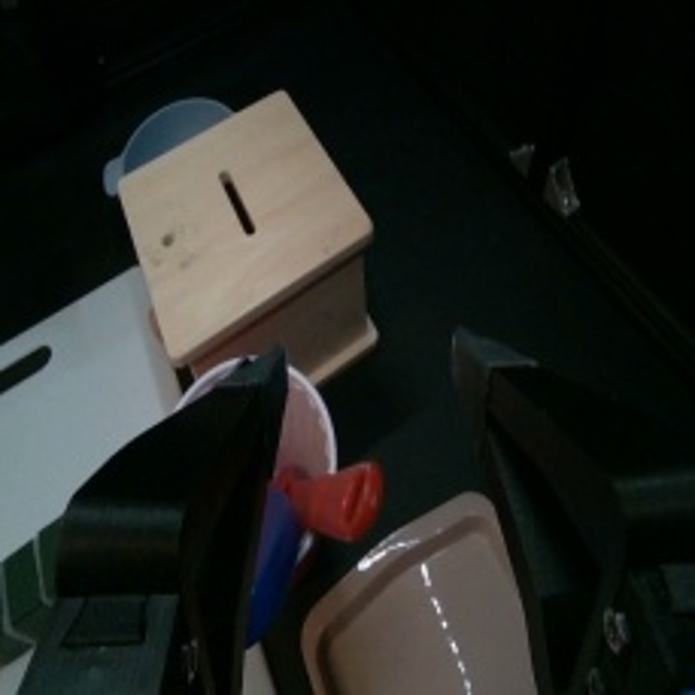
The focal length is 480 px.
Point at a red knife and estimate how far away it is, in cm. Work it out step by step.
Location: (332, 499)
Edge pixels: (328, 474), (333, 538)
Apparent span = sqrt((333 - 328)**2 + (538 - 474)**2) = 64 px
Physical span ~ 2.7 cm
Distance = focal length * physical span / apparent span = 480 * 2.7 / 64 = 20.2 cm
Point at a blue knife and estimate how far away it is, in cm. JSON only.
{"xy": [277, 535], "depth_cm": 21.0}
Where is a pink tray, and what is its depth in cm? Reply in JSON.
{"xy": [438, 620], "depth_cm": 31.1}
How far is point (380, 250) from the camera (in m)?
0.46
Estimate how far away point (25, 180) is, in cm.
53.6
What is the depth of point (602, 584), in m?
0.08
